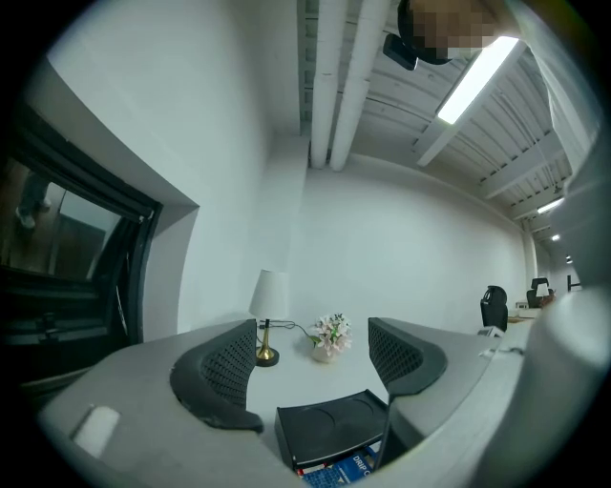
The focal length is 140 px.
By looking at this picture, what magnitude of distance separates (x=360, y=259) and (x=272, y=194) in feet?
3.24

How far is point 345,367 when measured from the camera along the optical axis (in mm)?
492

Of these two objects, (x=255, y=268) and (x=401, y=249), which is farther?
(x=401, y=249)

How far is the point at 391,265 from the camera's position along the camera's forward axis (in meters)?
1.25

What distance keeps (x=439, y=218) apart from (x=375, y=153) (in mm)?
1077

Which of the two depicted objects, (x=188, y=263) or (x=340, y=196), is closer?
(x=188, y=263)

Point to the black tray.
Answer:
[334,424]

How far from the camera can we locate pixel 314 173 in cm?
147.4

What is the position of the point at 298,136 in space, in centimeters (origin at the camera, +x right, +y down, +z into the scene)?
(-9.0, -119.2, 137.1)

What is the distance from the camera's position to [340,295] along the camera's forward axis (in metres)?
1.19

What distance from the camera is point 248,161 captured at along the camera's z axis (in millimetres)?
944

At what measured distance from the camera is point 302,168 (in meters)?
1.30

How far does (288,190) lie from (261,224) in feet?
1.31

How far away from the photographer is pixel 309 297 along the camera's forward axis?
3.898 feet

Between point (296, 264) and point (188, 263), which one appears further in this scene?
point (296, 264)

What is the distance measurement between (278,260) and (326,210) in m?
0.67

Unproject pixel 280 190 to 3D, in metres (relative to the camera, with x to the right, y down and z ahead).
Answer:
(-0.238, -0.494, 1.247)

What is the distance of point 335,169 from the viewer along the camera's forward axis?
4.808 ft
